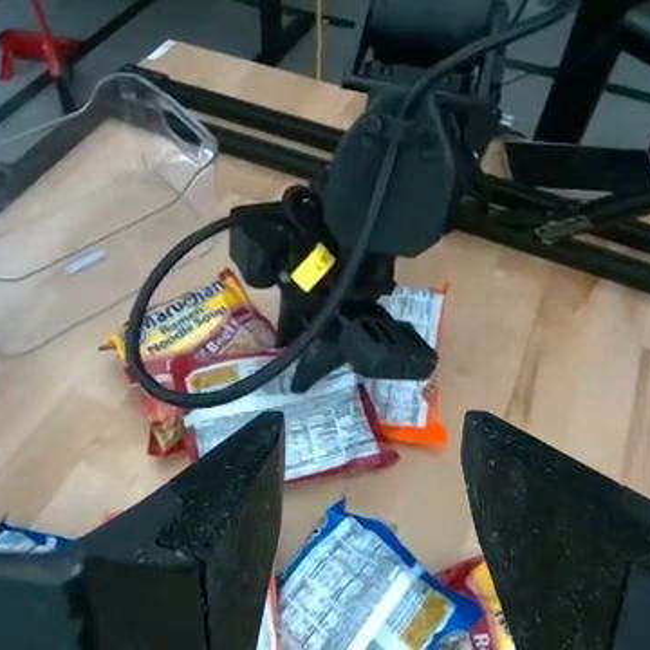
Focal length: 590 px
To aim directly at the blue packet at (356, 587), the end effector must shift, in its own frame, down.
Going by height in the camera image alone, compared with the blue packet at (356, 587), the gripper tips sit higher.
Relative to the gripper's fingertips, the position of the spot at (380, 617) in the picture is lower.
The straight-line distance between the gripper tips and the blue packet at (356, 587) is 0.293 m.
